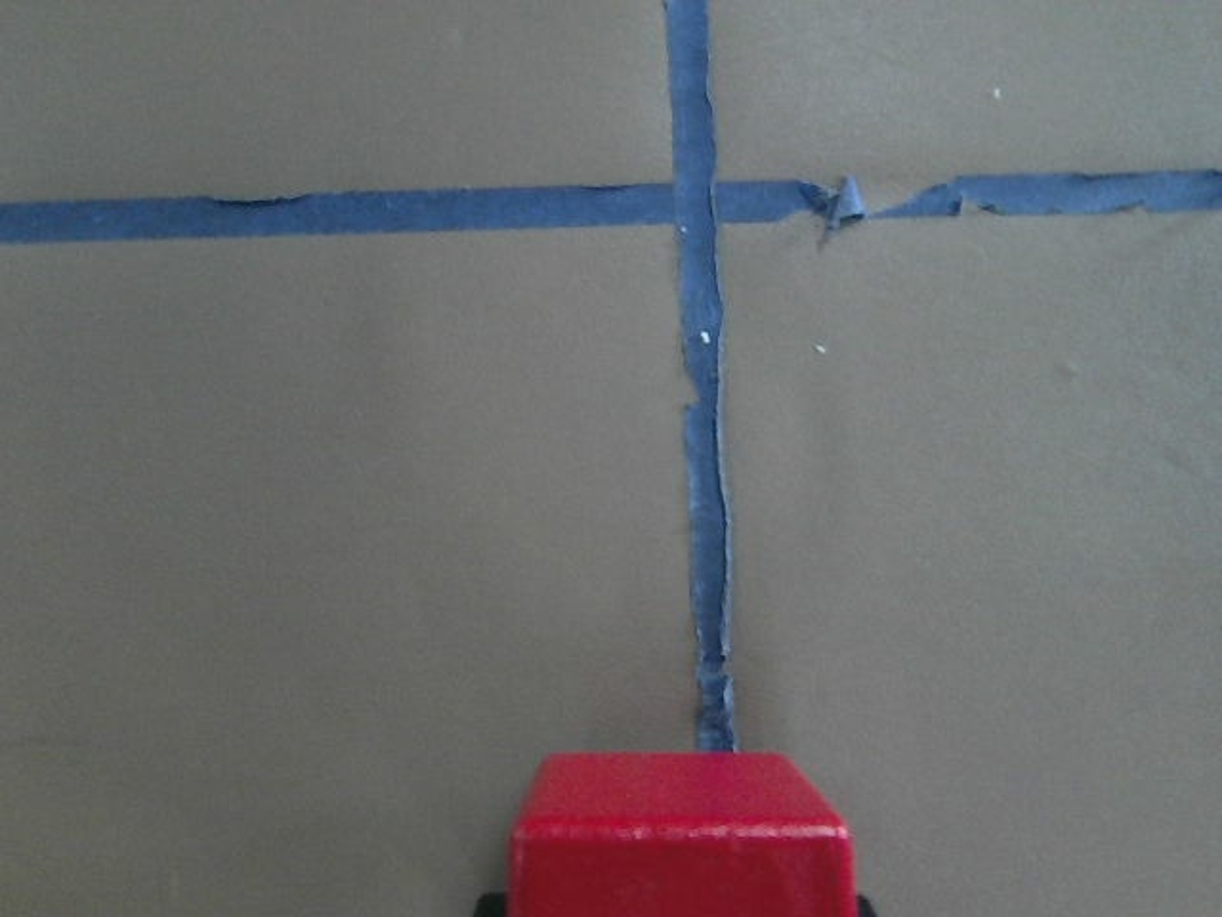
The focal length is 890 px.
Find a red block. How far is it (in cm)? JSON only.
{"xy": [621, 835], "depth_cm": 13.0}
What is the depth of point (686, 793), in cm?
14.7
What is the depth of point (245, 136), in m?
0.206
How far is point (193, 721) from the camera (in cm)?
18.6
